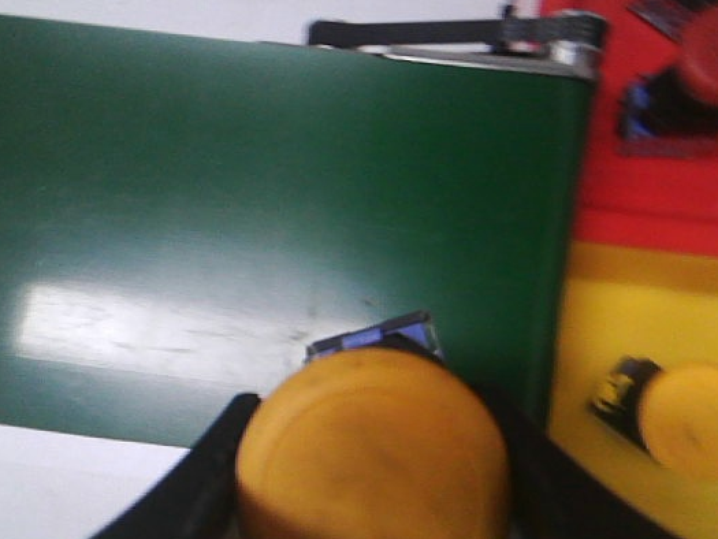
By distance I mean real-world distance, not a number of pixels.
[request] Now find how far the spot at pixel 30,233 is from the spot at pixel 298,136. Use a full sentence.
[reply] The distance of the spot at pixel 298,136 from the spot at pixel 30,233 is about 10.3 centimeters.
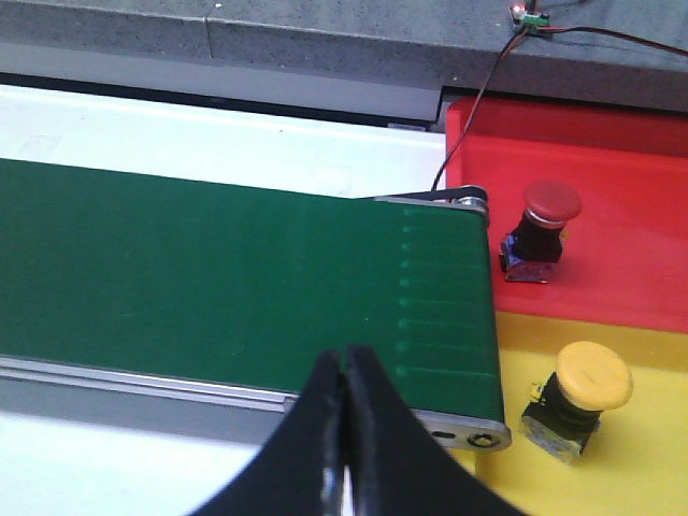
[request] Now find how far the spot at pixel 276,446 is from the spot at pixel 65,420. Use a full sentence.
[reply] The distance of the spot at pixel 65,420 from the spot at pixel 276,446 is about 30.3 centimeters.
